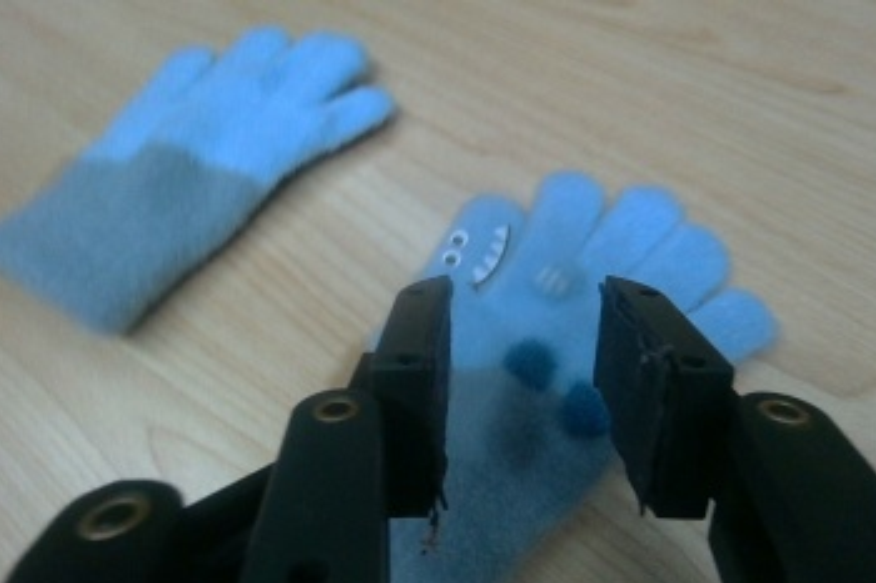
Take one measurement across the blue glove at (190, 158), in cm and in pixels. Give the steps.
Physical span ≈ 12.9 cm
Edge pixels: (29, 289), (342, 35)
Span in the image = √((342 - 29)² + (289 - 35)²) = 403 px
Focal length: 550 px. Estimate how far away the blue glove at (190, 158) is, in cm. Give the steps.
Distance = focal length × physical span / span in the image = 550 × 12.9 / 403 = 17.6 cm
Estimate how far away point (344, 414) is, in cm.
7.1
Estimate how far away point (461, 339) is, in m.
0.15
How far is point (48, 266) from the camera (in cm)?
15.3
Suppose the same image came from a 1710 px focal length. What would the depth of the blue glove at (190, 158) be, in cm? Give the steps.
Distance = focal length × physical span / span in the image = 1710 × 12.9 / 403 = 54.7 cm
